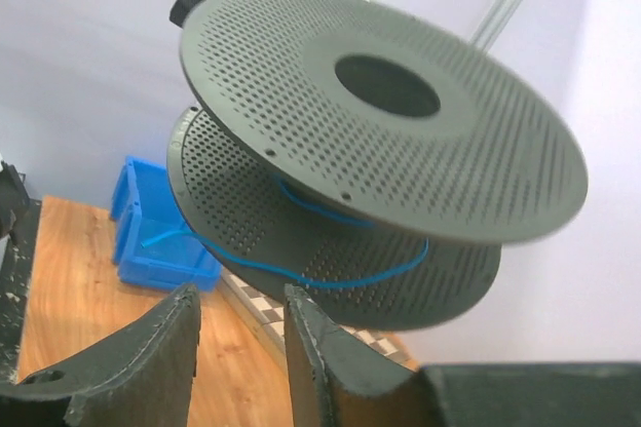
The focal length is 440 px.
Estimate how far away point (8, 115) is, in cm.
71.7
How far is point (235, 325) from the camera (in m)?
0.71
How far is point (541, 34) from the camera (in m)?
0.79
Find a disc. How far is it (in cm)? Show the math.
Location: (413, 163)
Edge pixels: (182, 37), (585, 195)
Size in the image = √((585 - 182)² + (195 - 37)²) = 433 px
Physical size ≈ 18.2 cm
Depth = focal length · physical size / size in the image = 440 · 18.2 / 433 = 18.5 cm
